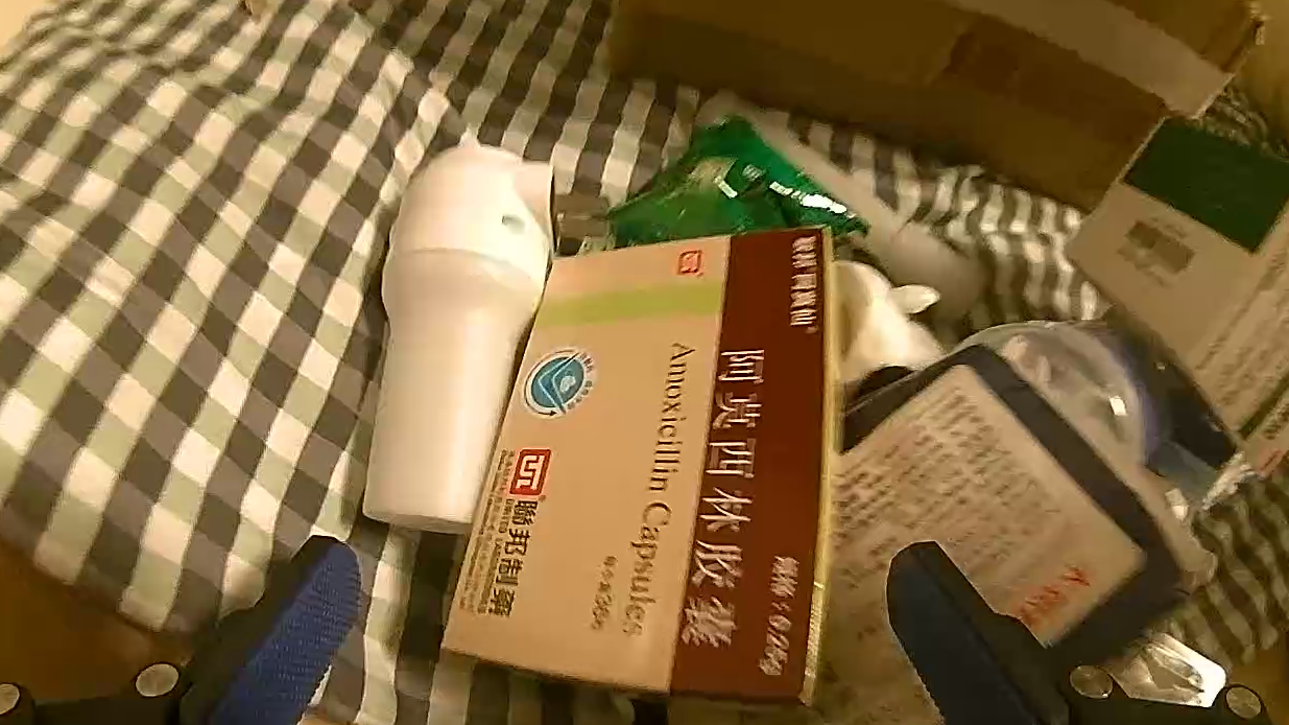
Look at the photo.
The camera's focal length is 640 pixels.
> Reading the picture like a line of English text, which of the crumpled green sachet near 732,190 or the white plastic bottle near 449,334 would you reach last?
The crumpled green sachet.
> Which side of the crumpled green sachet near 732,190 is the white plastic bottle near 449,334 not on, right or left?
Right.
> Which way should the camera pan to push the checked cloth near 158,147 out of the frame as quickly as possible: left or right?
Right.
